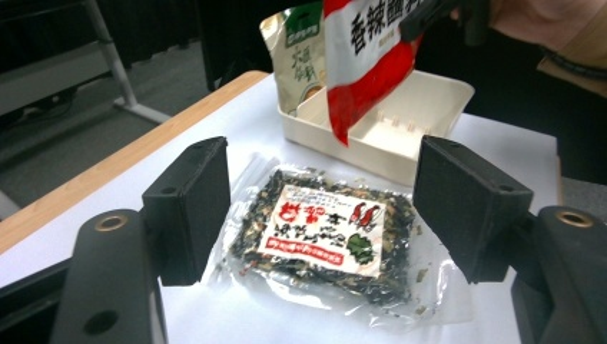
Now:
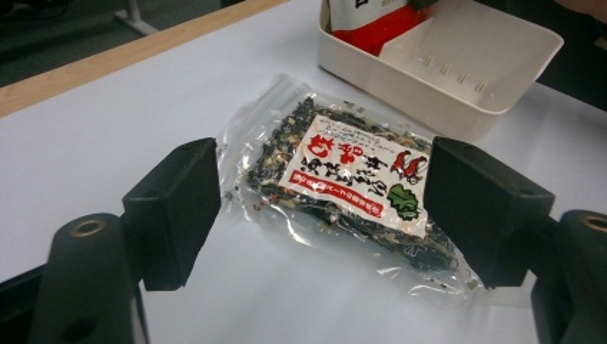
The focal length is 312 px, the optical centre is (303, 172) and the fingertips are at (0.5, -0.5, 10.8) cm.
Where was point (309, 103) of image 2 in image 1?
[279, 175]
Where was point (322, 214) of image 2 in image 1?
[294, 270]
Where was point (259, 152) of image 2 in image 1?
[240, 226]
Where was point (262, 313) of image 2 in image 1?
out of view
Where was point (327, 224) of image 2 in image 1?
[298, 278]
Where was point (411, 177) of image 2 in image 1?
[366, 225]
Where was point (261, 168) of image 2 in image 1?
[242, 239]
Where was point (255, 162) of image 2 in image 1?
[237, 236]
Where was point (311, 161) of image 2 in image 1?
[282, 226]
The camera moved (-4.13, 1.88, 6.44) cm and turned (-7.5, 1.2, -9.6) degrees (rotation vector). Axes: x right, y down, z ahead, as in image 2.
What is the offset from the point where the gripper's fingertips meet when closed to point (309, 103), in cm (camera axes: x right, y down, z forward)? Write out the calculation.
In image 1: (279, 175)
Lens distortion: small
Without the rotation = (279, 175) rotated by (7.5, -1.2, 9.6) degrees = (275, 129)
Parallax in x = 275 - 309 = -34 px
Pixels from centre = 275 - 303 = -28 px
Depth = (focal length * move right - pixels from centre * move ahead) / parallax = (312 * (-4.13) - (-28) * 6.44) / (-34) = (-1288.56 - (-180.32)) / (-34) = -1108.24 / (-34) = 32.6 cm
Right of the camera = (x - centre x) * depth / focal length = (309 - 303) * 32.6 / 312 = 0.6 cm
Down from the camera = (y - centre y) * depth / focal length = (103 - 172) * 32.6 / 312 = -7.2 cm
Offset = (right, down, depth) - fingertips = (0.6, -7.2, 32.6) - (0.5, -0.5, 10.8) = (0.1, -6.7, 21.8) cm
Would the fingertips close on that exact spot? no
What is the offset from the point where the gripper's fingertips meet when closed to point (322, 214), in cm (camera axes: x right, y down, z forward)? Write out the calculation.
In image 1: (294, 270)
Lens distortion: small
Without the rotation = (294, 270) rotated by (7.5, -1.2, 9.6) degrees = (275, 224)
Parallax in x = 275 - 322 = -47 px
Pixels from centre = 275 - 303 = -28 px
Depth = (focal length * move right - pixels from centre * move ahead) / parallax = (312 * (-4.13) - (-28) * 6.44) / (-47) = (-1288.56 - (-180.32)) / (-47) = -1108.24 / (-47) = 23.6 cm
Right of the camera = (x - centre x) * depth / focal length = (322 - 303) * 23.6 / 312 = 1.4 cm
Down from the camera = (y - centre y) * depth / focal length = (214 - 172) * 23.6 / 312 = 3.2 cm
Offset = (right, down, depth) - fingertips = (1.4, 3.2, 23.6) - (0.5, -0.5, 10.8) = (0.9, 3.7, 12.8) cm
Would the fingertips close on that exact spot? no
